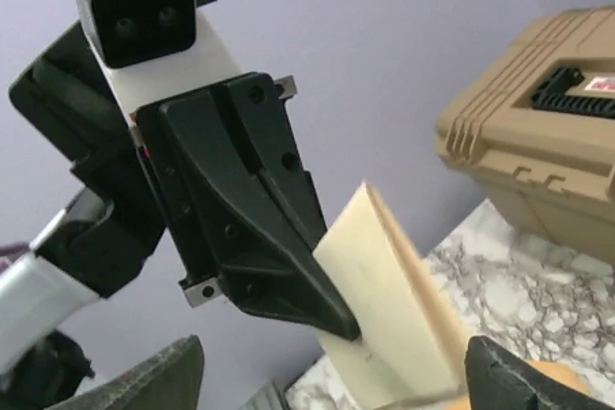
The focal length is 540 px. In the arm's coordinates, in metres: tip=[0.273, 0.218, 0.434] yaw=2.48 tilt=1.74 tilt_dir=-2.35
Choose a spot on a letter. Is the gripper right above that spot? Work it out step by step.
Letter: at (393, 303)
Spot straight below the gripper: below the image
Error right in the image ≈ 0.012 m
Error up in the image ≈ 0.026 m
Image right, in the arm's axes = (cos(yaw), sin(yaw)) = (cos(2.48), sin(2.48)) = (-0.789, 0.614)
Image up, in the arm's axes = (-sin(yaw), cos(yaw)) = (-0.614, -0.789)
Move = error right · image right + error up · image up = 0.012 · (-0.789, 0.614) + 0.026 · (-0.614, -0.789) = (-0.025, -0.013) m
New position = tip + move = (0.273, 0.218) + (-0.025, -0.013) = (0.248, 0.205) m
Distance to move = √((-0.025)² + (-0.013)²) = 0.028 m
Lined up (within 0.02 m)? 0.028 ≥ 0.02, so no
